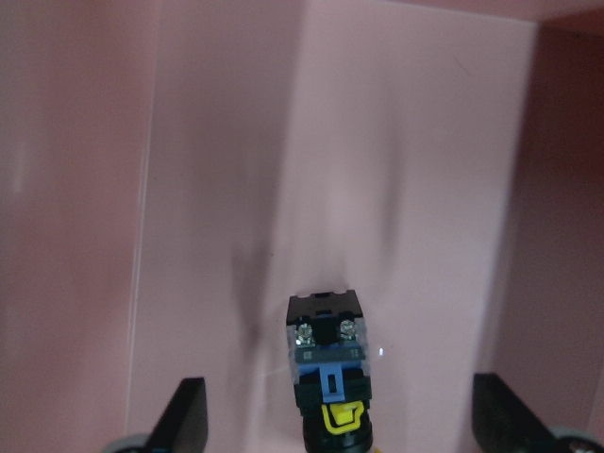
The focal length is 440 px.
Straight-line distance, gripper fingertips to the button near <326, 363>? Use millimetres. 9 mm
